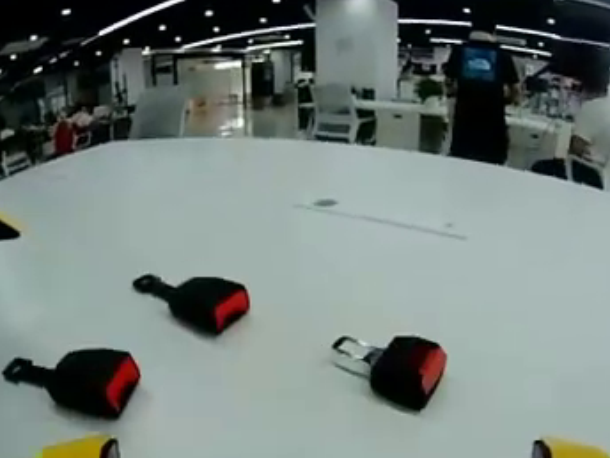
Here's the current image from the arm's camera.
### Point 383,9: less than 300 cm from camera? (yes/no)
No.

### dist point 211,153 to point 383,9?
506.5 cm.

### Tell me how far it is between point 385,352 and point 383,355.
0.4 cm.

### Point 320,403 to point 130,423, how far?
14.4 cm.

